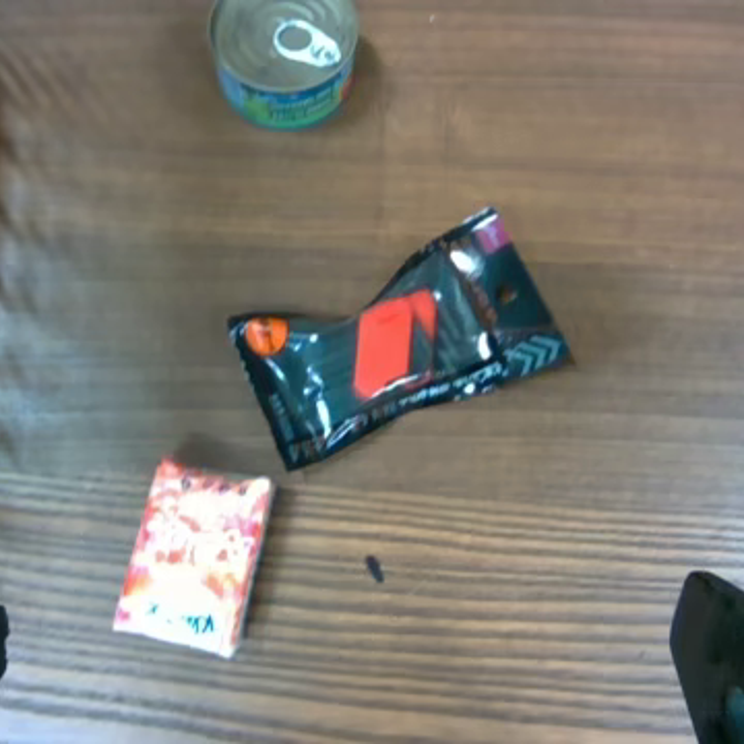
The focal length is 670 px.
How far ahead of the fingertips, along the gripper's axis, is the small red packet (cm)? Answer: 13 cm
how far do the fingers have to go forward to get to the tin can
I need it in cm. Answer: 30 cm
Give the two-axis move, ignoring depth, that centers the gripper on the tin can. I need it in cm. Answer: left 3 cm / up 8 cm
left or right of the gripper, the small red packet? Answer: left
